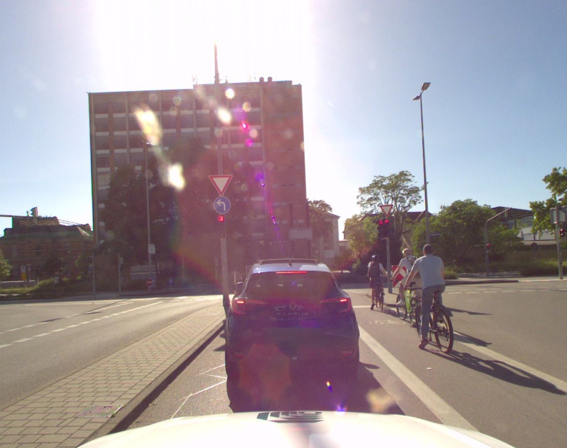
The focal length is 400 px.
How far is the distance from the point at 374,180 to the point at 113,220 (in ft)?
135

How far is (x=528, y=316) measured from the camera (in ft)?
33.3

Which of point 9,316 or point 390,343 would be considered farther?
point 9,316

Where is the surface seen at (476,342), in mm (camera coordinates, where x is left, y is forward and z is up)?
(-3587, 7216, -2175)

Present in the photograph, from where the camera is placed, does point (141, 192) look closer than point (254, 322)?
No

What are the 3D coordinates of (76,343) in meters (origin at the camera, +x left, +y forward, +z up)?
(4.39, 8.20, -2.50)

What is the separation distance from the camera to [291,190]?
265 feet

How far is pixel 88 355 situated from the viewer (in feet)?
22.4

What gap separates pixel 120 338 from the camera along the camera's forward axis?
8478mm

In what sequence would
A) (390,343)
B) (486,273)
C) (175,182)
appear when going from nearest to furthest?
1. (390,343)
2. (486,273)
3. (175,182)

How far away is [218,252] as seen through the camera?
2090 inches

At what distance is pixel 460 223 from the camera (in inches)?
1654

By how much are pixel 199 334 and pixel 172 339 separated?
1.94 feet

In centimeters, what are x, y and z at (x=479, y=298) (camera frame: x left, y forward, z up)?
(-722, 1444, -274)

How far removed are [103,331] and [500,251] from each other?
50.4 m

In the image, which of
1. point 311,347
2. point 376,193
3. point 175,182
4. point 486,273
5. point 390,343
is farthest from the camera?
point 376,193

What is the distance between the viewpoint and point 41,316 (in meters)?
15.1

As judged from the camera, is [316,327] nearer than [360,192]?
Yes

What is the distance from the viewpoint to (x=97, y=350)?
7284 millimetres

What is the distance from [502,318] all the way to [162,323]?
29.0 feet

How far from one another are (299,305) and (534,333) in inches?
232

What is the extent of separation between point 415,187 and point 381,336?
216ft

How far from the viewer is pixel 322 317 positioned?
490 cm
